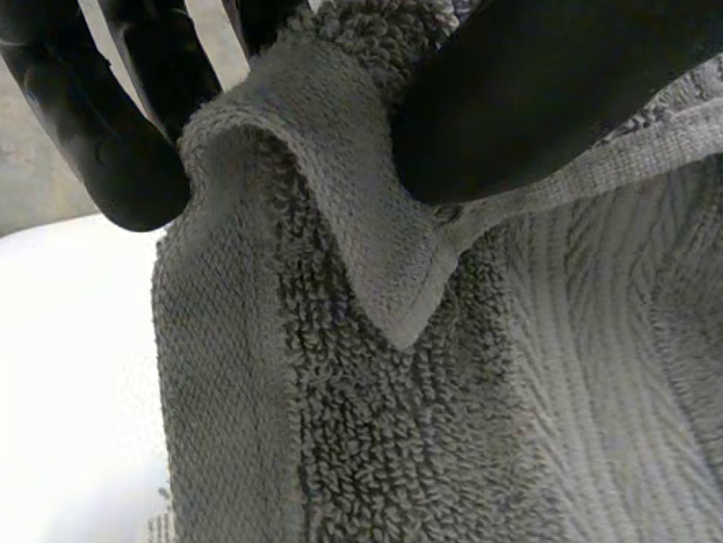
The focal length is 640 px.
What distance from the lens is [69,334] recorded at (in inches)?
17.36

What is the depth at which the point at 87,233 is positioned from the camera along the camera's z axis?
1.957 ft

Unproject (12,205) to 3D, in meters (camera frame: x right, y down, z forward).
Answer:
(-0.353, -0.067, 0.627)

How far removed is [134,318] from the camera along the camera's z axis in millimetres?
451

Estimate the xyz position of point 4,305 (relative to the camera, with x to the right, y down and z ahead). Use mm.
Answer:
(-277, 26, 484)

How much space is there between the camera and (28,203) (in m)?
0.630

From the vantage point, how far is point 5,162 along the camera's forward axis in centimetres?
61.1

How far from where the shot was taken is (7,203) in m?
0.625

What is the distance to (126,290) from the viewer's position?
1.606 feet

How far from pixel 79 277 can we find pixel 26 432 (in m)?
0.189

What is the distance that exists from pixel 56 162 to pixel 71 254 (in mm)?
121

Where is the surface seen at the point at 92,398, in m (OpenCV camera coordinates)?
(-0.160, 0.075, 0.378)

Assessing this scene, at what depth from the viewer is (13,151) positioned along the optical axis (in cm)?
60.9

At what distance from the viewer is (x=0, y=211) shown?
62.6 cm
